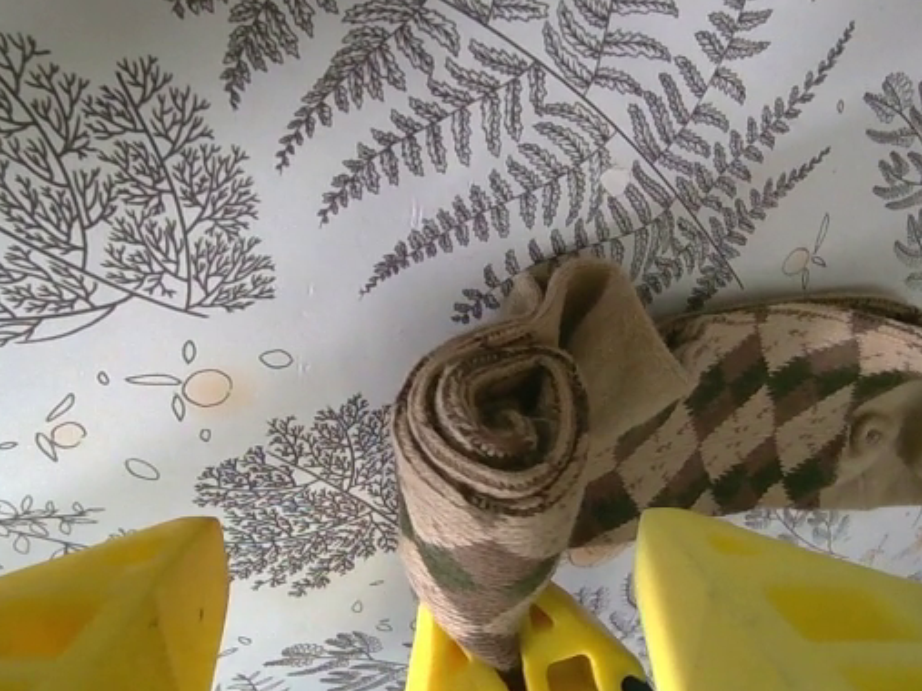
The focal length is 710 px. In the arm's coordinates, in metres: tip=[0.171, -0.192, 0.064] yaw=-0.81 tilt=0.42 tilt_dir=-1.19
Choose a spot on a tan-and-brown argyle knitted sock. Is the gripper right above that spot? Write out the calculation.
Tan-and-brown argyle knitted sock: pixel (564, 417)
Going straight down, the gripper lands at: (319, 323)
Error right in the picture: about 0.033 m
Error up in the picture: about -0.006 m
Picture right, in the arm's axes = (cos(yaw), sin(yaw)) = (cos(-0.81), sin(-0.81)) = (0.689, -0.724)
Picture up, in the arm's axes = (-sin(yaw), cos(yaw)) = (0.724, 0.689)
Move = error right * picture right + error up * picture up = 0.033 * (0.689, -0.724) + (-0.006) * (0.724, 0.689) = (0.018, -0.028) m
New position = tip + move = (0.171, -0.192) + (0.018, -0.028) = (0.189, -0.220) m
Distance to move = sqrt(0.018^2 + (-0.028)^2) = 0.033 m
Lined up (within 0.02 m)? 0.033 >= 0.02, so no
